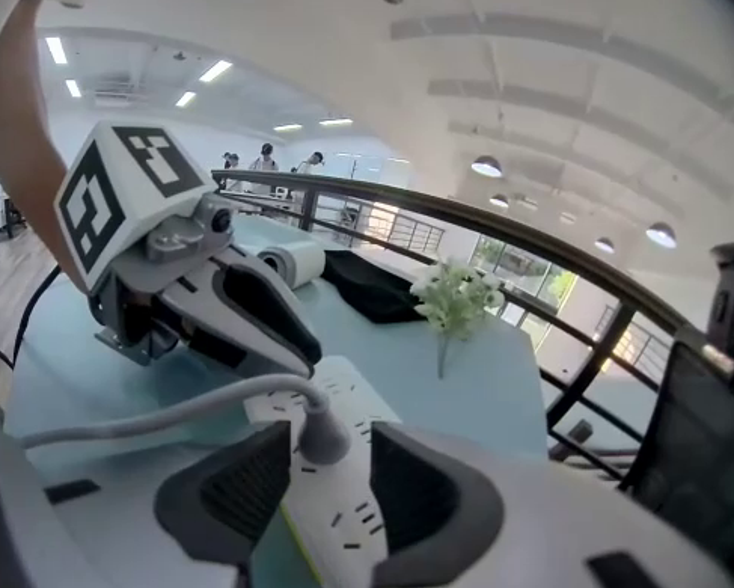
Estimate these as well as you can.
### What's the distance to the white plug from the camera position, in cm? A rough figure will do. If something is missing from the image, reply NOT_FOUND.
10 cm

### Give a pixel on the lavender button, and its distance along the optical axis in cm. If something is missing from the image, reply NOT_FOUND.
NOT_FOUND

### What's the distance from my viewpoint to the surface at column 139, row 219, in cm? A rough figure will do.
7 cm

